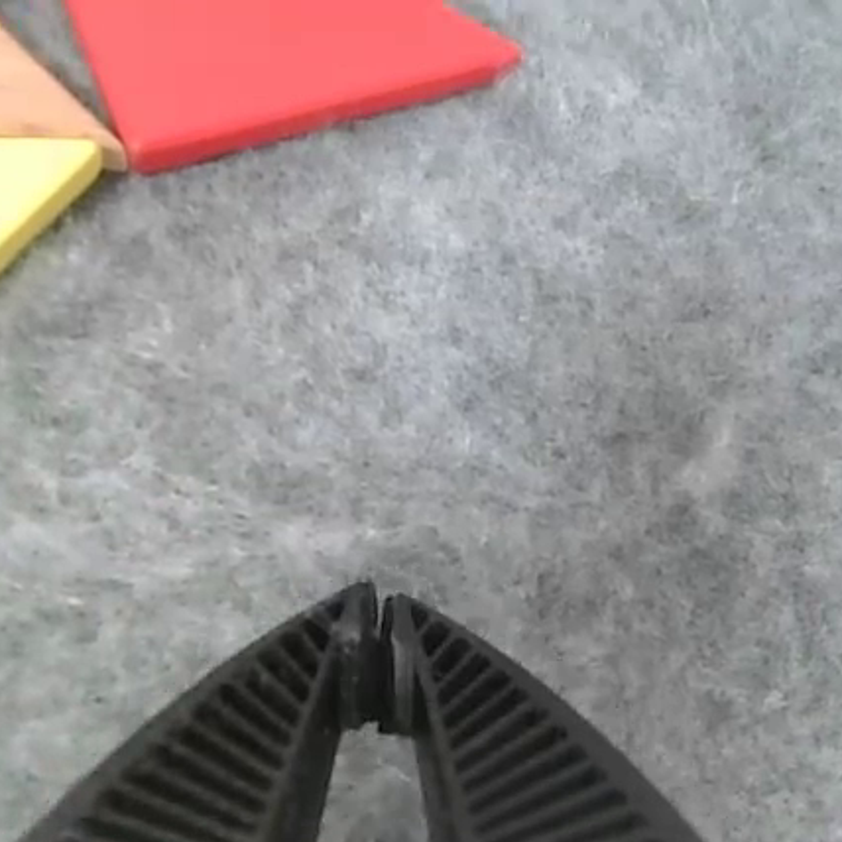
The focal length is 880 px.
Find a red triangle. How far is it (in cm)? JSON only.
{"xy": [272, 67], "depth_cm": 14.0}
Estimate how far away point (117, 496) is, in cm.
13.3
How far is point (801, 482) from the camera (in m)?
0.169
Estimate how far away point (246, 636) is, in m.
0.136
